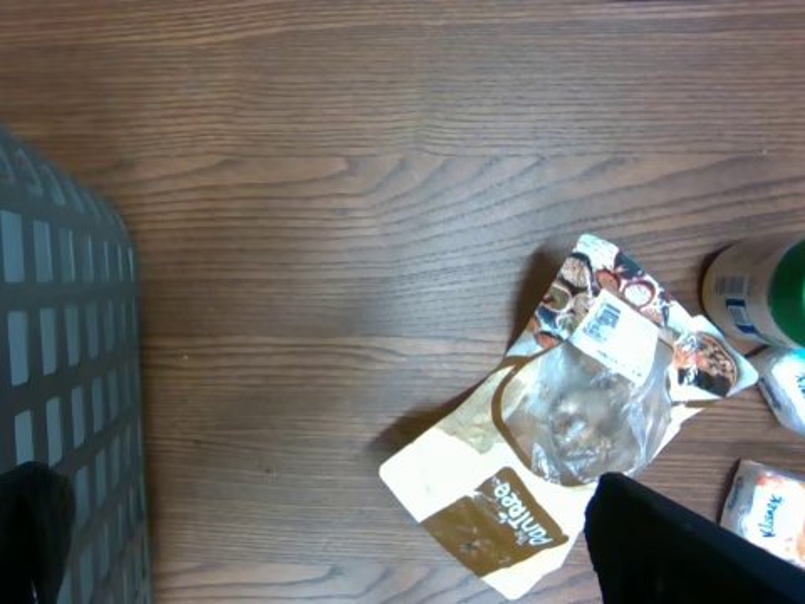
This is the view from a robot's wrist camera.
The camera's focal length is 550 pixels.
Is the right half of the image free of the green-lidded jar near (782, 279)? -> no
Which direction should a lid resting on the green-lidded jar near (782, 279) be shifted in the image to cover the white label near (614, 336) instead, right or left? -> left
